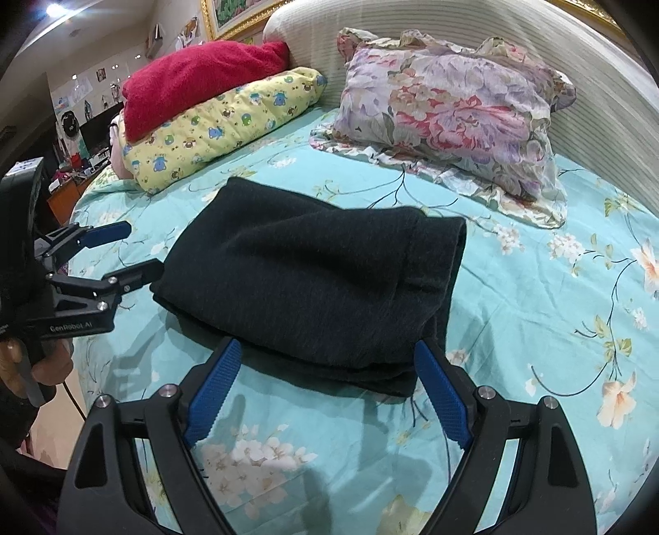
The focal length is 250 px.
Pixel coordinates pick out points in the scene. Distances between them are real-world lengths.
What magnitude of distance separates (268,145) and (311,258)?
424mm

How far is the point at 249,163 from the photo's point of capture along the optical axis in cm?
43.9

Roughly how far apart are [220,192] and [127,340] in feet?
0.65

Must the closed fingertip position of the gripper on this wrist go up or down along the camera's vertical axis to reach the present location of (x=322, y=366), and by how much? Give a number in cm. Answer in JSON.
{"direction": "down", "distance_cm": 2.5}

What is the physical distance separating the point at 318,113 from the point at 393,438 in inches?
24.57

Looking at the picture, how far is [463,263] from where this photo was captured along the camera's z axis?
0.736ft

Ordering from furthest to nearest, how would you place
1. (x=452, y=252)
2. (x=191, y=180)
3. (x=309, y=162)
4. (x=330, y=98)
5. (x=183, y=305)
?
(x=330, y=98), (x=191, y=180), (x=309, y=162), (x=183, y=305), (x=452, y=252)

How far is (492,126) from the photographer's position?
244 mm

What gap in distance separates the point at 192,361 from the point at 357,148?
390mm

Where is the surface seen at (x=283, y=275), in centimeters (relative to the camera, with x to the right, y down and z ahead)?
(-3.1, 0.4, 17.7)

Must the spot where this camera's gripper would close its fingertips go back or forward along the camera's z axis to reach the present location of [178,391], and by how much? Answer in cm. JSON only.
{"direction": "back", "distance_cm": 6.1}

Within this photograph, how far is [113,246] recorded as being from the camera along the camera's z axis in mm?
333

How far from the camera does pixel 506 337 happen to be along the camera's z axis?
0.17 metres

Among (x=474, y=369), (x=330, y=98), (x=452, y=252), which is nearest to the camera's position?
(x=452, y=252)

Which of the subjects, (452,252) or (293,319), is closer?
(452,252)

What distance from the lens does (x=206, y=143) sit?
0.44m

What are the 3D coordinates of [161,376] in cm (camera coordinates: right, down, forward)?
(-15.2, 9.8, 18.0)

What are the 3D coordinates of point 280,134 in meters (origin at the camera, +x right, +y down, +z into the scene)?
(-0.105, -0.308, 0.509)

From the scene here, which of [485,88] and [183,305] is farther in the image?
[485,88]

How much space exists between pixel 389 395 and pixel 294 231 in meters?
0.14

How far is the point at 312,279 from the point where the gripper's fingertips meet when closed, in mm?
52

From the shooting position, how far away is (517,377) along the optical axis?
0.14 metres

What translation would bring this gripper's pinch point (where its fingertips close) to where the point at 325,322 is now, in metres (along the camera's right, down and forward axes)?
(-0.002, -0.004, 0.025)

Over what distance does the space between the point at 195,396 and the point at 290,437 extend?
0.354ft

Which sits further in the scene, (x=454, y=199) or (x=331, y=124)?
(x=331, y=124)

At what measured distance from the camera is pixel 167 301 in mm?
195

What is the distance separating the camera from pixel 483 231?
0.25 meters
